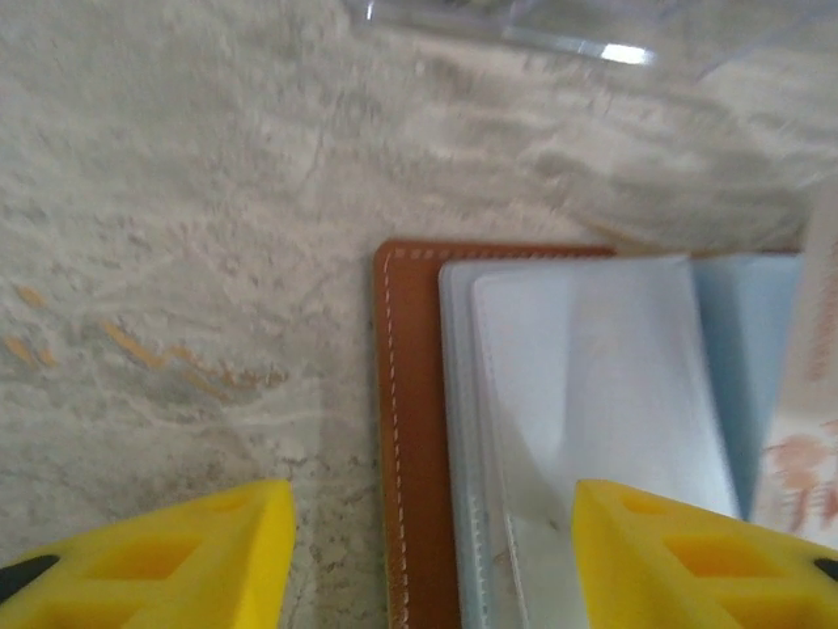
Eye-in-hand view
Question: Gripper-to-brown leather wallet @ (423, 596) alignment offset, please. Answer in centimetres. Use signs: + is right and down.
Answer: -0.2, 1.9

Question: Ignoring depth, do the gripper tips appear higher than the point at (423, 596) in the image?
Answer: yes

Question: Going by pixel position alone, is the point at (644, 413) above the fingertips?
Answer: yes

